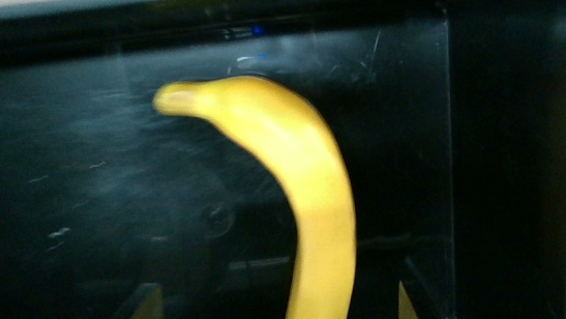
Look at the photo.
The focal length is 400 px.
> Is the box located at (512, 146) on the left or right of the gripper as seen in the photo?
right
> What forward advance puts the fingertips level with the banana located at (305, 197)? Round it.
2 in
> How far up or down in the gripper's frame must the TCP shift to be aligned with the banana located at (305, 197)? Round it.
up by 1 in
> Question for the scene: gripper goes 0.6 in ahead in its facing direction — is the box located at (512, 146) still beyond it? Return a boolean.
true
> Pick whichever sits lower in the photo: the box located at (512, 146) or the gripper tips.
the gripper tips
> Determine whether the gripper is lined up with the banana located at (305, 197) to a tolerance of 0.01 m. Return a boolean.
false
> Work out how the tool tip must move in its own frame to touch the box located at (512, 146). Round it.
right by 4 in, then up by 2 in, then forward by 1 in
